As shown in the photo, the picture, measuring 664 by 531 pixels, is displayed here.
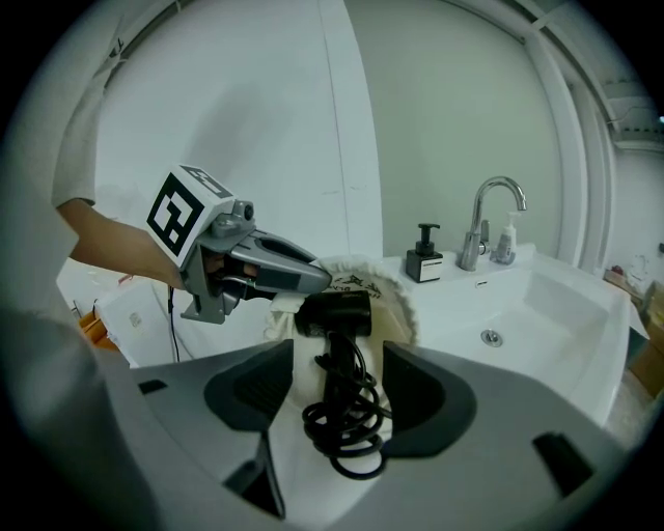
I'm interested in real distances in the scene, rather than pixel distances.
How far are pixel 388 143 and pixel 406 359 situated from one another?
2.065ft

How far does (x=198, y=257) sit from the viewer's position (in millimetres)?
110

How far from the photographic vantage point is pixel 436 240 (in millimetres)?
558

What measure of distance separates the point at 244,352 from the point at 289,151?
45.0cm

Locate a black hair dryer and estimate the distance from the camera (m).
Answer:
(334, 312), 0.206 m

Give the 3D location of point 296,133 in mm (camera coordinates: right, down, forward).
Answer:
(-102, -346, 333)

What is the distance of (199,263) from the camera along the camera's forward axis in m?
0.112

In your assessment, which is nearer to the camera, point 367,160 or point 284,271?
point 284,271

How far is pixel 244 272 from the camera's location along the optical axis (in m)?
0.139

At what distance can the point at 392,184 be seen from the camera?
49.9 centimetres

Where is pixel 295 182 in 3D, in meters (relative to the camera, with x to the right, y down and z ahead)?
(-0.105, -0.219, 0.377)

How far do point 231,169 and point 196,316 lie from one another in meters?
0.427

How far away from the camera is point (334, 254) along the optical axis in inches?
17.28

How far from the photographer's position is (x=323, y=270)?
0.163 m

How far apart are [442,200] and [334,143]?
0.450 m

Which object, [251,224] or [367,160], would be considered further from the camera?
[367,160]

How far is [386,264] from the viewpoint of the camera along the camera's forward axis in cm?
42.2

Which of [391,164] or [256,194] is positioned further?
[391,164]
